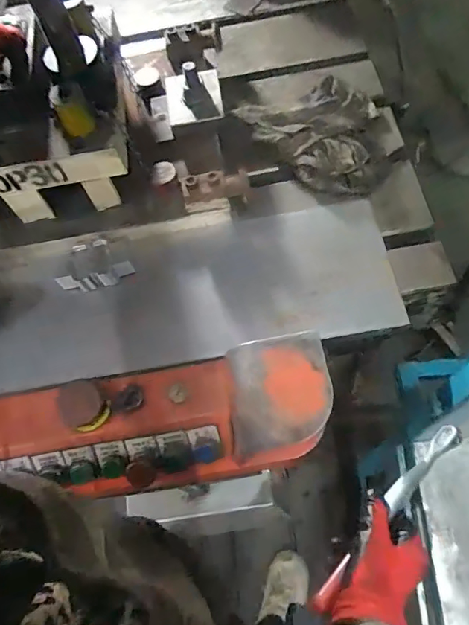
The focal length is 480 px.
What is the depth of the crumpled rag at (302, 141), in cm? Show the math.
Opposite edges: (230, 110), (390, 167)
Real span ≈ 25.1 cm
Span in the image = sqrt((390 - 230)^2 + (167 - 110)^2) = 170 px
Depth = focal length * real span / span in the image = 480 * 25.1 / 170 = 70.9 cm
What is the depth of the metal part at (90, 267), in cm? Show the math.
Opposite edges: (57, 283), (129, 261)
Real span ≈ 10.5 cm
Span in the image = sqrt((129 - 57)^2 + (283 - 261)^2) = 75 px
Depth = focal length * real span / span in the image = 480 * 10.5 / 75 = 67.2 cm
